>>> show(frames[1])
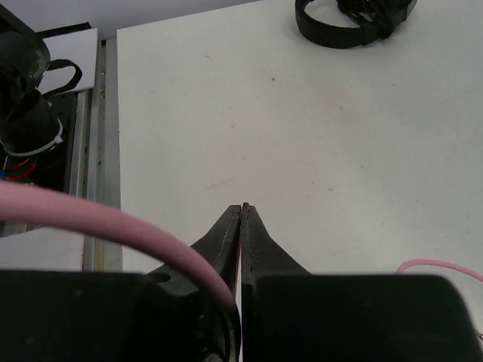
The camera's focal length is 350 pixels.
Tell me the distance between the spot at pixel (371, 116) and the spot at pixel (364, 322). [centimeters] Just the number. 40.5
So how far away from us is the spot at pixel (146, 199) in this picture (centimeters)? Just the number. 36.0
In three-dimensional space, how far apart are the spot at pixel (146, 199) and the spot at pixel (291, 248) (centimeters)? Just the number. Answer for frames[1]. 15.4
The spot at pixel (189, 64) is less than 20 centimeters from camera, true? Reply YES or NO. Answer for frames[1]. NO
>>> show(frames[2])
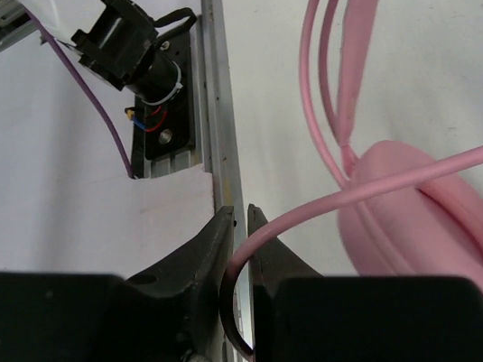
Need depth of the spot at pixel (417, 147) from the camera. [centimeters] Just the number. 29.9
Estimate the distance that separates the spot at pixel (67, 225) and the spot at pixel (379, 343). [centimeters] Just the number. 52.3
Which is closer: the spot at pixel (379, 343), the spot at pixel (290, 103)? spot at pixel (379, 343)
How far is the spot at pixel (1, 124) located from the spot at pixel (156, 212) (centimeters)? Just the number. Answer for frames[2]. 46.1
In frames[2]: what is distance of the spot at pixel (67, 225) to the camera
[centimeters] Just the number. 48.9
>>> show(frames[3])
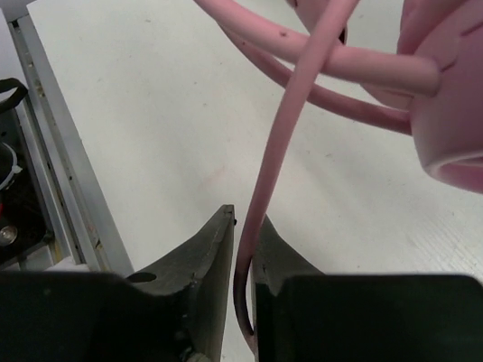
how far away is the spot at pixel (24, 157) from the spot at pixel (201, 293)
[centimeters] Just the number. 38.9
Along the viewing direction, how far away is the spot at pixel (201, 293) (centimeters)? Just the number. 7.0
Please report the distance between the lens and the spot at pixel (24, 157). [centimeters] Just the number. 38.4
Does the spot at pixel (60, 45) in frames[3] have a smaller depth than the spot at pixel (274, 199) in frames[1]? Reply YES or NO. NO
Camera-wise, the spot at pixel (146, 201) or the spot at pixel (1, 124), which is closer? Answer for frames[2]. spot at pixel (146, 201)
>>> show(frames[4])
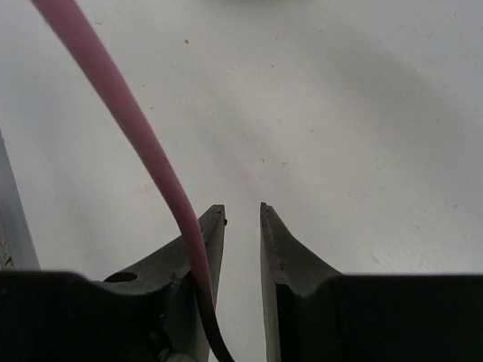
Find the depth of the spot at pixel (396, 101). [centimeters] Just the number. 33.3
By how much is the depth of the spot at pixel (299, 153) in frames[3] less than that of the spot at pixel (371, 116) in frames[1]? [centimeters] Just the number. 6.8
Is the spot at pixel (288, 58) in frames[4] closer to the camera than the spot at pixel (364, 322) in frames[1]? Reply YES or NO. NO
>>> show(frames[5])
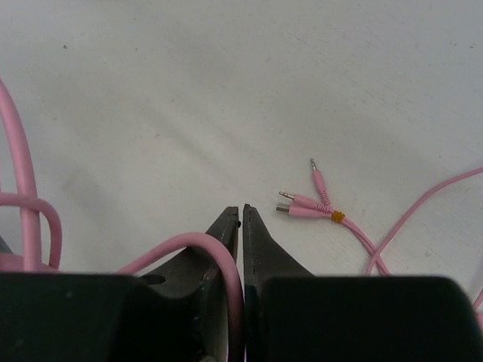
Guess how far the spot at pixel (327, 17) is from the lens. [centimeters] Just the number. 39.3
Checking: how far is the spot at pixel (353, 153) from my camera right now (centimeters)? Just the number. 34.5
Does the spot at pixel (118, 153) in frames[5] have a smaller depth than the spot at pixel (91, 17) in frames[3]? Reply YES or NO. YES
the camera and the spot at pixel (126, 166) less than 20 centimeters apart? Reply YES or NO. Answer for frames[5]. NO
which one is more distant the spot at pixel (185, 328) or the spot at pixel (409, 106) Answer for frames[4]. spot at pixel (409, 106)
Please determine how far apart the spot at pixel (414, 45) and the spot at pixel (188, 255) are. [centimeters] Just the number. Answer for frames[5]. 36.9
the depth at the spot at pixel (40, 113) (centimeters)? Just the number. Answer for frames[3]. 43.0
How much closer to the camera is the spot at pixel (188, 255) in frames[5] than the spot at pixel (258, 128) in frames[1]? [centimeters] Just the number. 31.8
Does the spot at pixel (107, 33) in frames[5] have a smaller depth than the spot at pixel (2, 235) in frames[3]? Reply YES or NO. NO
